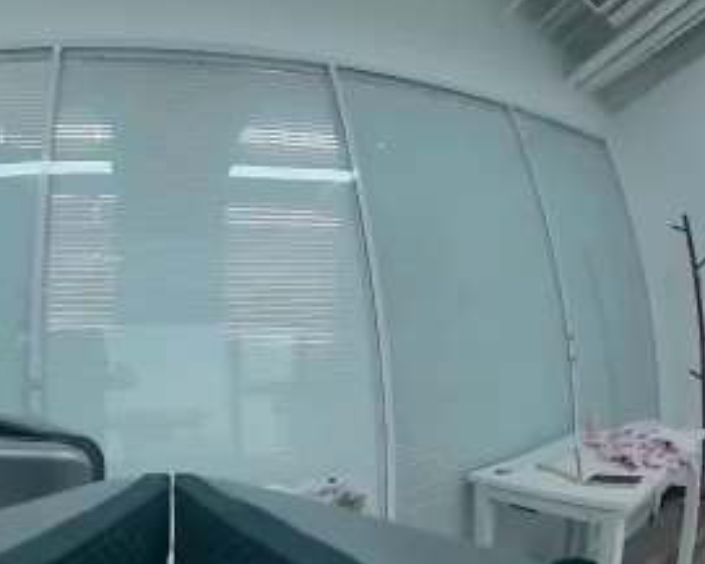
Which has more distance from the camera: point (61,331) or point (186,133)?
[A] point (186,133) [B] point (61,331)
Answer: A
How far does point (199,170) lie from the point of view of this shot?
[A] 64.9 cm [B] 118.6 cm
Answer: B
Point (373,276) or point (316,476), which one's closer?
[A] point (316,476) [B] point (373,276)
Answer: A
Point (144,71) — depth?
[A] 238.2 cm [B] 115.8 cm [C] 56.3 cm [D] 490.2 cm
Answer: B
Work out how far point (61,331) is from point (316,476).
[A] 156.7 cm [B] 90.0 cm [C] 475.0 cm [D] 272.8 cm
Answer: B
the depth at point (136,136)?
[A] 65.0 cm [B] 109.6 cm
Answer: B
